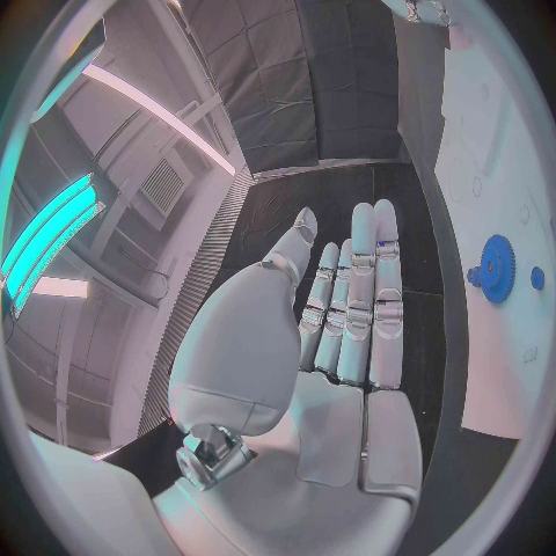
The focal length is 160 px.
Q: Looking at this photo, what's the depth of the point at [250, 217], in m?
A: Looks like 1.412 metres.
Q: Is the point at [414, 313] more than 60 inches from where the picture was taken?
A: no
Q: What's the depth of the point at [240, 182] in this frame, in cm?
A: The depth is 182.1 centimetres.
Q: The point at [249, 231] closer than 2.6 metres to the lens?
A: yes
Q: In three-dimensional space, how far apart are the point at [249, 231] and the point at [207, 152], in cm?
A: Estimated: 98.8 centimetres.
